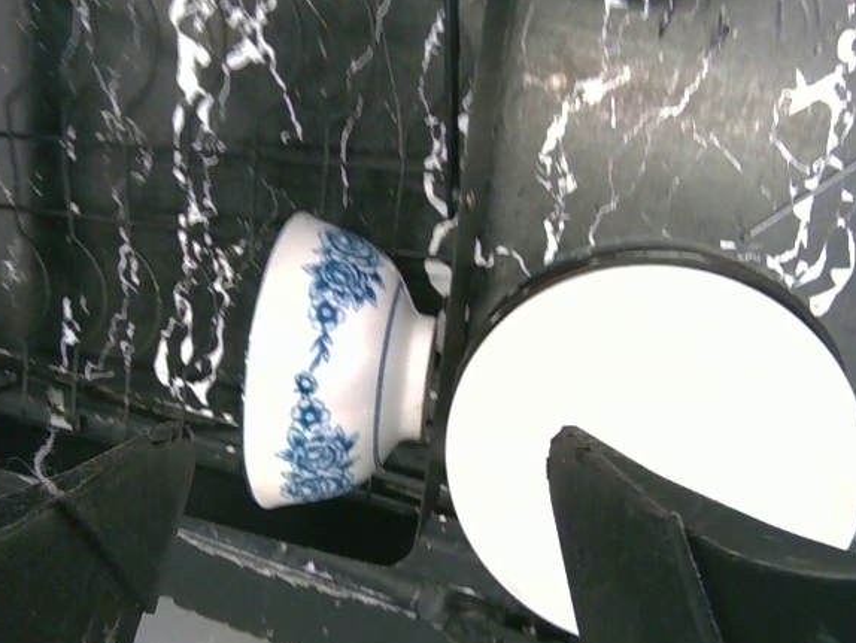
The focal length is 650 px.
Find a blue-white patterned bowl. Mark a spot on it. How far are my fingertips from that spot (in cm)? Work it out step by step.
Where the fingertips would meet: at (365, 438), depth ≈ 14.9 cm
Blue-white patterned bowl: at (339, 331), depth ≈ 21.8 cm
Ahead = object depth - fingertip depth = 21.8 - 14.9 = 6.9 cm
Right of the fingertips ≈ -1.2 cm
Down from the fingertips ≈ -2.8 cm
Distance = sqrt(ahead^2 + right^2 + down^2) = sqrt(6.9^2 + (-1.2)^2 + (-2.8)^2) = 7.5 cm
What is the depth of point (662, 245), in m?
0.28
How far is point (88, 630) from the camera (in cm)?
9.9
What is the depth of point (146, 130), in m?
0.33
